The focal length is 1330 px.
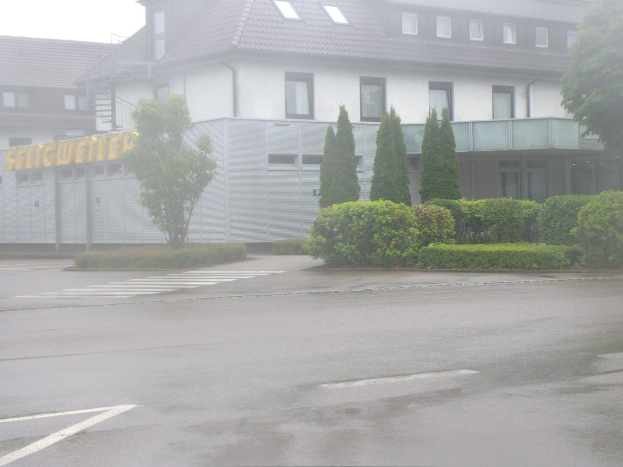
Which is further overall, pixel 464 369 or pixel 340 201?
pixel 340 201

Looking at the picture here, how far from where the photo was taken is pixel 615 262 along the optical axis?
2770 cm

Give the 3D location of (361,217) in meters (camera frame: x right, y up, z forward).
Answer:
(1.11, 0.36, 29.66)

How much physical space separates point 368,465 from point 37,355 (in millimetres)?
6813

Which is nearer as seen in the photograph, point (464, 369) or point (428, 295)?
point (464, 369)

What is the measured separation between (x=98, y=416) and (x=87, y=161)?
3598 centimetres

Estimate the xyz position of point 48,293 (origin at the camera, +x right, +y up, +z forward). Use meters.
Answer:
(-4.89, -1.11, 24.86)

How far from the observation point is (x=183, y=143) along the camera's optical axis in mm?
32978

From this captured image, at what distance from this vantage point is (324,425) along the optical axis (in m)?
9.03

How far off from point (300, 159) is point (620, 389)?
30999mm

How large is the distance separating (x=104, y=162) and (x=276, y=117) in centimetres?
588

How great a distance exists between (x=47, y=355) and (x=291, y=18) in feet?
108

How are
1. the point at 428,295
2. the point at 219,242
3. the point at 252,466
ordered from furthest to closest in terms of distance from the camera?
the point at 219,242 → the point at 428,295 → the point at 252,466

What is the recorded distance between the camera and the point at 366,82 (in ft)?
153

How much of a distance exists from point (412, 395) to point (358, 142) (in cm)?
2642

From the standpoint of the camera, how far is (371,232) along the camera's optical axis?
2925 centimetres

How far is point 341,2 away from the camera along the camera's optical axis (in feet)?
157

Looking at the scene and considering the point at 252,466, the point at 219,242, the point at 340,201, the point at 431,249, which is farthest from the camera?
the point at 340,201

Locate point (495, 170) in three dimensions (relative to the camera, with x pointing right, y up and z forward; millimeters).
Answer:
(6013, 2056, 43529)

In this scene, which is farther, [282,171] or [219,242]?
[282,171]

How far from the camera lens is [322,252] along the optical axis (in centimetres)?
3589

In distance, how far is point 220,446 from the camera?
8.41 m

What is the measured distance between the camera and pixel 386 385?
10.8m
